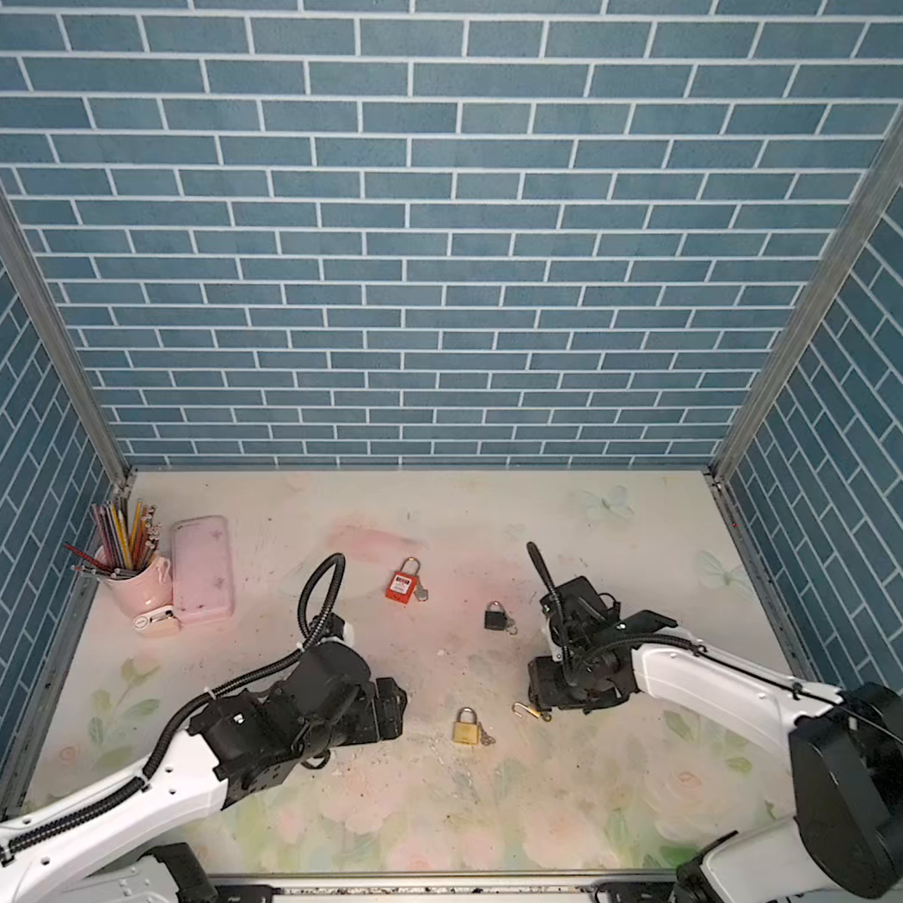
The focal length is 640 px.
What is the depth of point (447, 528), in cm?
114.6
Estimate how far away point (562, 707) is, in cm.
78.8
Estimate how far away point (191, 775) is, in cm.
50.4
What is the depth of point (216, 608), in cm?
100.2
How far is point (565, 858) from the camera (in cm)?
78.1
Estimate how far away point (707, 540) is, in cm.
113.1
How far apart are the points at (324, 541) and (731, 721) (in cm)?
72.4
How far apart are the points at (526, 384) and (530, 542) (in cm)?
43.4
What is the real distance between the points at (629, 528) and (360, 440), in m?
0.53
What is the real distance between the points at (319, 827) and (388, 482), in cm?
62.5
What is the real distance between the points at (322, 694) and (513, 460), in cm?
80.0
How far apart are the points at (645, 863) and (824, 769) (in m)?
0.43
